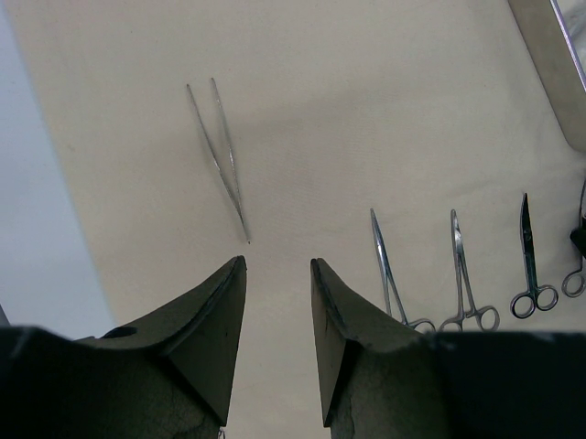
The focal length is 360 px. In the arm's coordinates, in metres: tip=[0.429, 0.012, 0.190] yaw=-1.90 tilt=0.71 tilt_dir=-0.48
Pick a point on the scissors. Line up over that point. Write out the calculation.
Scissors: pixel (381, 251)
Going straight down, the gripper lands at: (263, 206)
Offset right in the image ≈ 0.110 m
Offset up in the image ≈ -0.044 m
Image right, in the arm's axes = (cos(yaw), sin(yaw)) = (cos(-1.90), sin(-1.90)) = (-0.323, -0.946)
Image up, in the arm's axes = (-sin(yaw), cos(yaw)) = (0.946, -0.323)
Move = offset right · image right + offset up · image up = 0.110 · (-0.323, -0.946) + (-0.044) · (0.946, -0.323) = (-0.077, -0.090) m
Goal = tip + move = (0.429, 0.012) + (-0.077, -0.090) = (0.352, -0.078) m
Length of the move = √((-0.077)² + (-0.090)²) = 0.118 m
Lined up before moving (within 0.02 m)? 0.118 ≥ 0.02, so no
